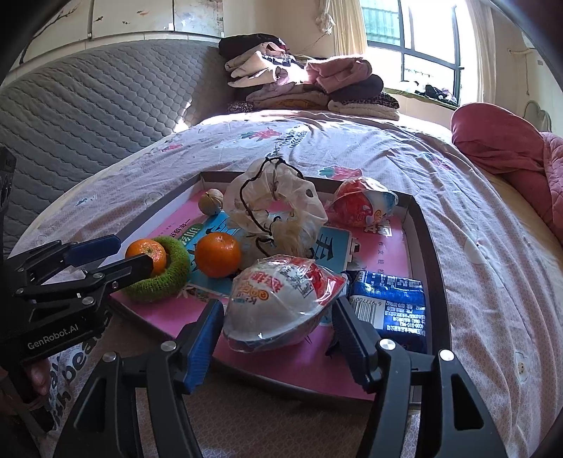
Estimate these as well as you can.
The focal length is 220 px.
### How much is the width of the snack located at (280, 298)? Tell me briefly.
Probably around 5 cm.

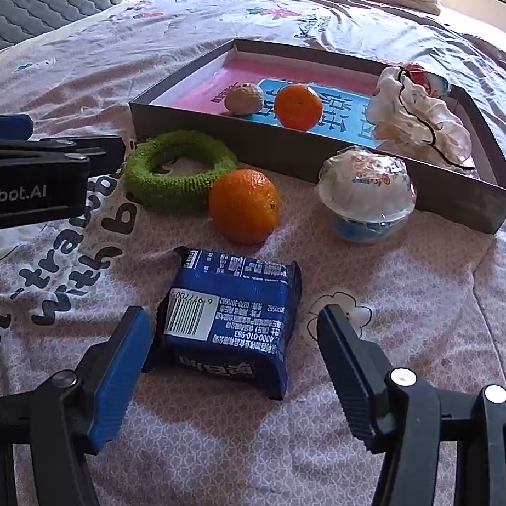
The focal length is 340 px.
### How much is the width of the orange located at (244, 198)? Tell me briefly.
Probably around 4 cm.

